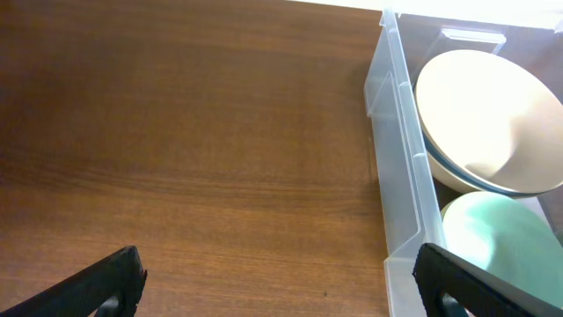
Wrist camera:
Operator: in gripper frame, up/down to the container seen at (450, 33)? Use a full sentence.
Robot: Aligning the fingers with the container, as seen in the wrist camera, takes a vertical move of 5.6 centimeters up.
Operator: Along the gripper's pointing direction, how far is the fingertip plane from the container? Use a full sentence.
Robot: For the fingertips to be even with the container, the arm must advance 34.5 centimeters.
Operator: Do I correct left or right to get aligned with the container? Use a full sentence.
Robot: In the photo, the container is found to the right of the gripper.
